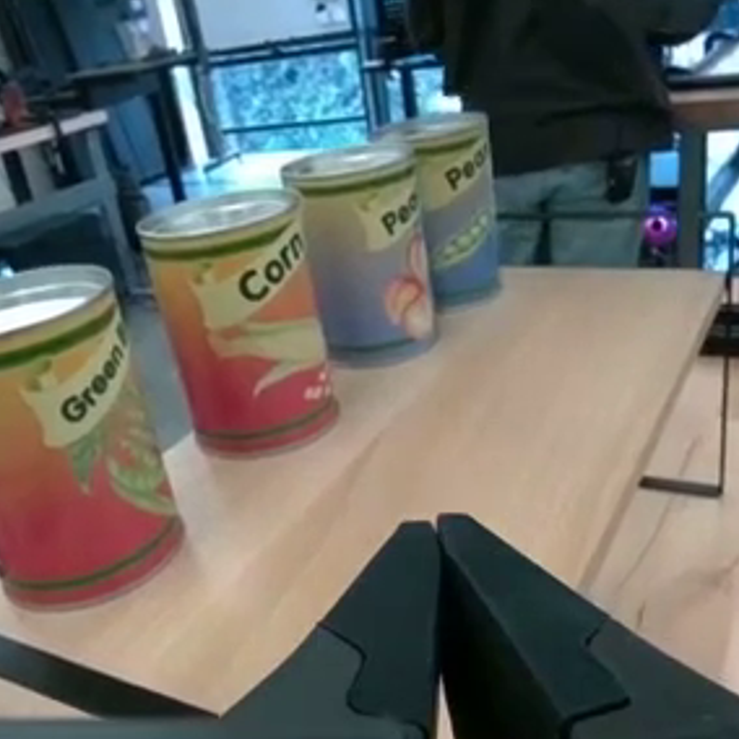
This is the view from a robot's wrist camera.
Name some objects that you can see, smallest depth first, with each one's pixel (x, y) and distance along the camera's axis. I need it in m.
1. corn can: [232, 284], 0.326 m
2. corn can: [360, 206], 0.393 m
3. corn can: [454, 152], 0.439 m

